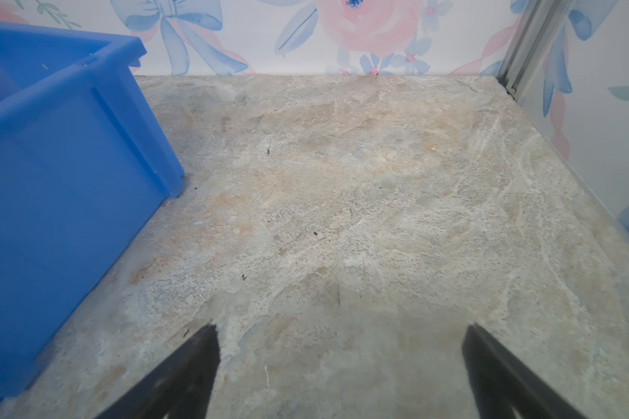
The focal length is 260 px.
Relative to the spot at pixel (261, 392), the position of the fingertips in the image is higher.
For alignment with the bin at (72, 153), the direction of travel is left.
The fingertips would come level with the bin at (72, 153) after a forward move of 0.080 m.
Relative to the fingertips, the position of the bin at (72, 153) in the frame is higher.
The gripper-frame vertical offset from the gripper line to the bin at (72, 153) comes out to 0.039 m up.
